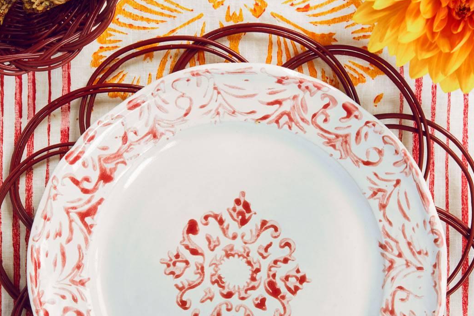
I need to know: is the red wicker charger at (455, 277) over 200 millimeters from the camera? Return a boolean.
Answer: true
Quick one: how much further out is pixel (145, 142) than pixel (416, 25) (millimeters)? Leave out the unit.
Answer: 166
what is distance of the white ceramic plate to the camera
Use millimeters. Leave out the unit.
Answer: 553
Is pixel (26, 39) at less than 1000 millimeters from the camera? Return a boolean.
Answer: true
What's the depth to pixel (7, 43) (millimeters)? Leave out the unit.
Answer: 535
